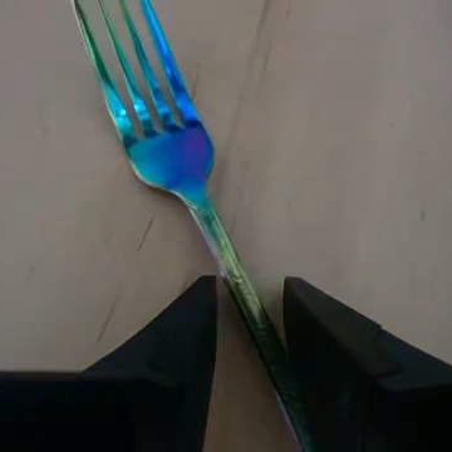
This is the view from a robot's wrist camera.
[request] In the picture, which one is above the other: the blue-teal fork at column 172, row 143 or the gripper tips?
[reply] In the picture, the blue-teal fork at column 172, row 143 is above the gripper tips.
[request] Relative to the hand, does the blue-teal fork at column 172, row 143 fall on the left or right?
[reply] The side of the gripper that the blue-teal fork at column 172, row 143 is on is the left.
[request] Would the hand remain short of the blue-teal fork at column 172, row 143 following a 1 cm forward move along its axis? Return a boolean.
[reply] true
